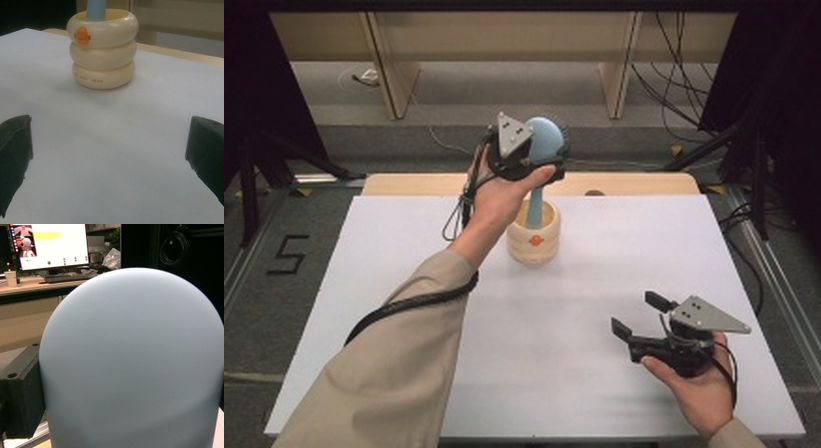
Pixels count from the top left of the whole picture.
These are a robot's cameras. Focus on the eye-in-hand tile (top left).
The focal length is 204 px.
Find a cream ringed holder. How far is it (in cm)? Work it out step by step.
Location: (104, 46)
Edges: (102, 21), (102, 88)
Size in the image = 88 - 21 = 67 px
Physical size ≈ 9.3 cm
Depth = focal length × physical size / size in the image = 204 × 9.3 / 67 = 28.3 cm
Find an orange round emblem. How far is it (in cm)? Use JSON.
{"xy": [81, 36], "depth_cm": 26.5}
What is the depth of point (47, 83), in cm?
34.4
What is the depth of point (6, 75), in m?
0.374
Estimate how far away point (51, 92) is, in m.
0.320
